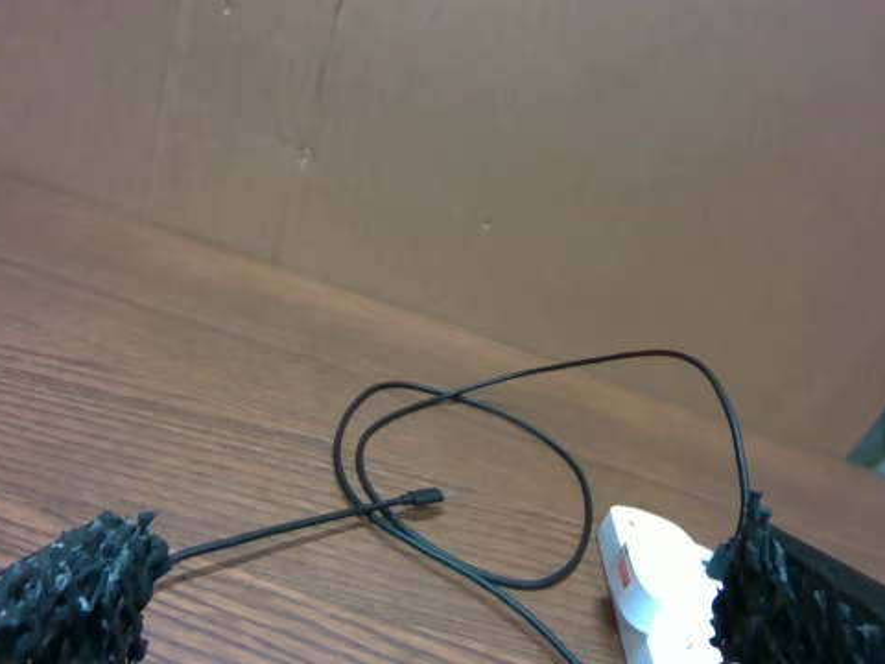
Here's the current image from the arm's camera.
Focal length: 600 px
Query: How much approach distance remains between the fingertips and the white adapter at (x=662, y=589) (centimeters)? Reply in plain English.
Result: The along-axis distance from the fingertips to the white adapter at (x=662, y=589) works out to 15.3 centimeters.
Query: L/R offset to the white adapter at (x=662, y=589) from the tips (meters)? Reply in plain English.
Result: Lining my fingers up with the white adapter at (x=662, y=589) takes a sideways move of 0.113 meters right.
